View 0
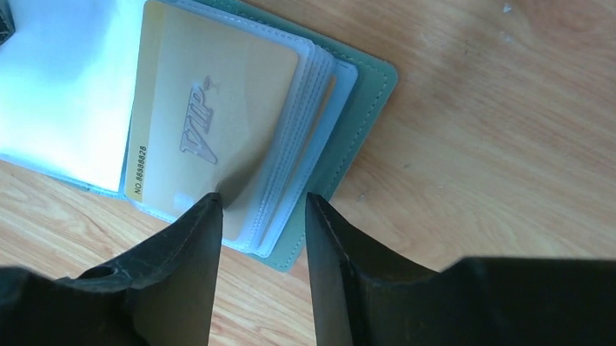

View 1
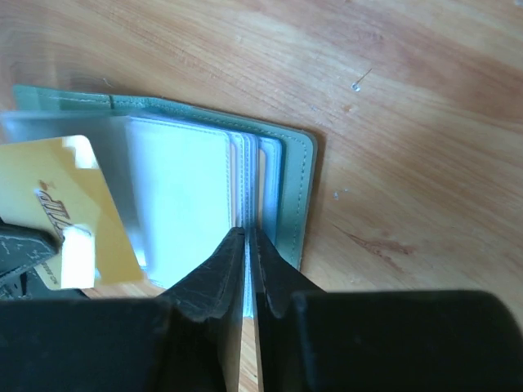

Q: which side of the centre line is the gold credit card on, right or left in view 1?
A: Left.
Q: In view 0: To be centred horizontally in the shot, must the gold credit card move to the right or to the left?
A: Right.
